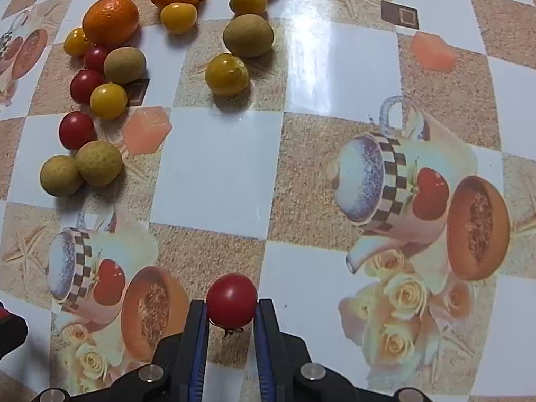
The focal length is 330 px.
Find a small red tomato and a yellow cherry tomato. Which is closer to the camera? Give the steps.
Small red tomato: at (232, 297), depth ≈ 11.5 cm
Yellow cherry tomato: at (179, 15), depth ≈ 16.1 cm
Depths: 11.5 < 16.1
Closer to the camera: small red tomato
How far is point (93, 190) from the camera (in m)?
0.181
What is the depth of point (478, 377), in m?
0.120
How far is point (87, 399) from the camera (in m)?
0.068
